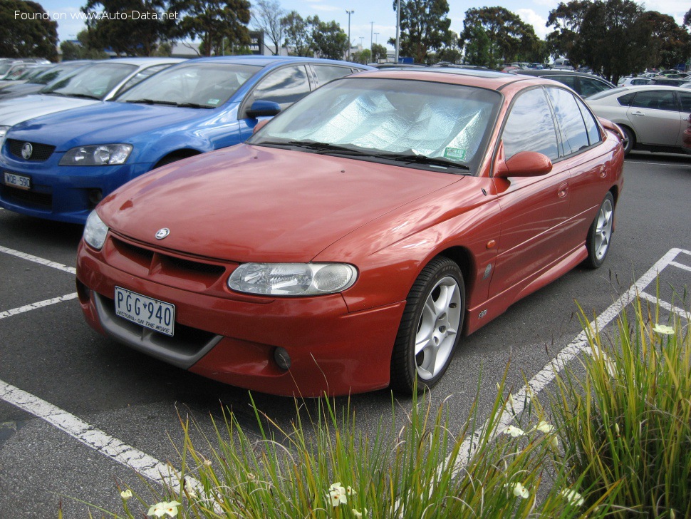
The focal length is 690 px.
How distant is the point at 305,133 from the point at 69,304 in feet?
5.88

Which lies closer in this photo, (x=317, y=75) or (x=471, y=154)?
(x=471, y=154)

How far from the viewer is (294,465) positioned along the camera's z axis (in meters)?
1.66

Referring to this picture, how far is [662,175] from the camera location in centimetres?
1137

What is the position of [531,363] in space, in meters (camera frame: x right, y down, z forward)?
(1.01, 0.56, 3.74)

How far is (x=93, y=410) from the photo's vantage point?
9.70 ft

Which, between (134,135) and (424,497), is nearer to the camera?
(424,497)

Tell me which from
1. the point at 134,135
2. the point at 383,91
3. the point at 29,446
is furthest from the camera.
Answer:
the point at 134,135

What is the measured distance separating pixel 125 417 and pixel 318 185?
1.39 m

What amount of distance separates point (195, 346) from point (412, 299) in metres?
0.94

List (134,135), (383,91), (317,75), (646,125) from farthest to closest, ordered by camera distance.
1. (646,125)
2. (317,75)
3. (134,135)
4. (383,91)

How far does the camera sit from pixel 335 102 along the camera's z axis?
171 inches

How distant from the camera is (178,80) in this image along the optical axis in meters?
6.72

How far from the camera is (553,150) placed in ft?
14.5

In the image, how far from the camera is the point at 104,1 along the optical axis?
3888cm

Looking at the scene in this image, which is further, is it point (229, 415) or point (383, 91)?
point (383, 91)

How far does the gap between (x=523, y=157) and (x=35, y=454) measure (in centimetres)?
269

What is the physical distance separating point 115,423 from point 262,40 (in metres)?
76.5

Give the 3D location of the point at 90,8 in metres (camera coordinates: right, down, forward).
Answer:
(-14.98, -14.72, 40.28)

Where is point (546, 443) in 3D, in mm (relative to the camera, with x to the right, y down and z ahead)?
(533, 487, 1818)

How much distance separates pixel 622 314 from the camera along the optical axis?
2.32 metres

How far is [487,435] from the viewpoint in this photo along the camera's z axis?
1709 millimetres

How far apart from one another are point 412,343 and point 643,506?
1304 mm
